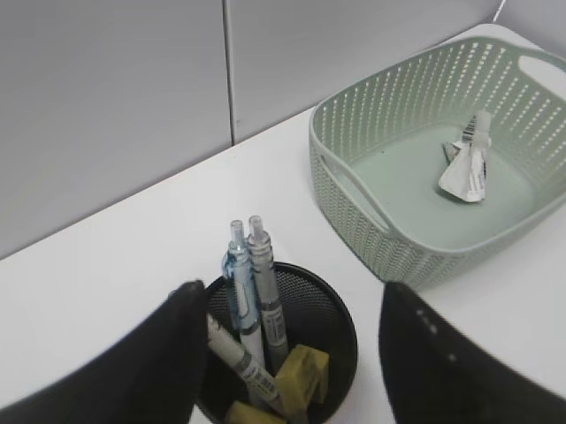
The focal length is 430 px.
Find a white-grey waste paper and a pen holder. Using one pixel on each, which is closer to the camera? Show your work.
White-grey waste paper: pixel (462, 178), depth ≈ 36.4 cm
Pen holder: pixel (319, 322), depth ≈ 22.5 cm
Depths: 22.5 < 36.4
Closer to the camera: pen holder
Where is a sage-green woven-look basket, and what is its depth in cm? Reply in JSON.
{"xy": [380, 132], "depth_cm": 38.8}
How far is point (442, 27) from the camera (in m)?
0.50
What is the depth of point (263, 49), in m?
0.34
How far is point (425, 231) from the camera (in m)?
0.36
